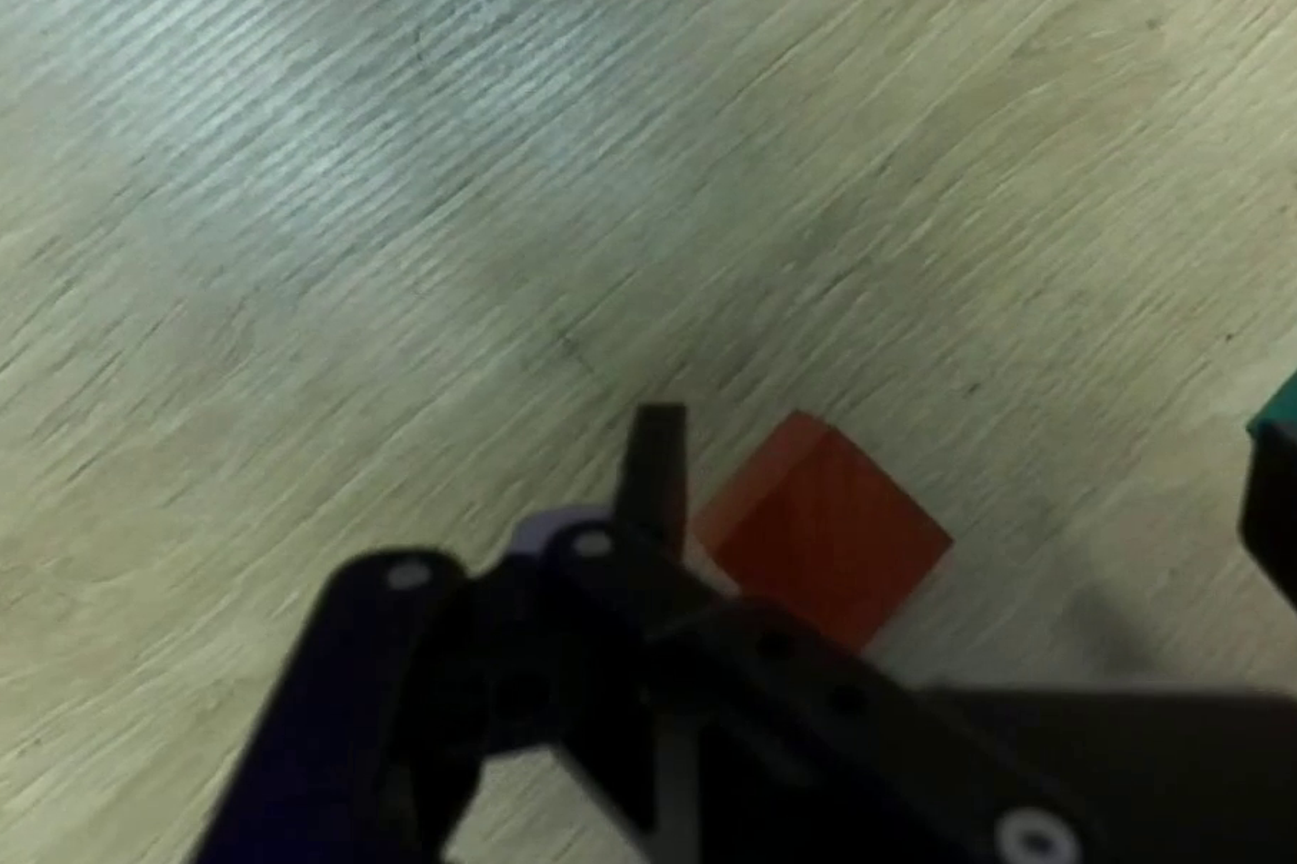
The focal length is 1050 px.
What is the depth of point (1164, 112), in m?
0.278
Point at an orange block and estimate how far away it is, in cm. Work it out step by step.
Location: (815, 532)
Edge pixels: (742, 467), (897, 609)
Apparent size = √((897 − 742)² + (609 − 467)²) = 210 px
Real size ≈ 4.8 cm
Distance from the camera = focal length × real size / apparent size = 1050 × 4.8 / 210 = 24.0 cm
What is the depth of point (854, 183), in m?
0.264
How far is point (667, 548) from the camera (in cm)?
12.6
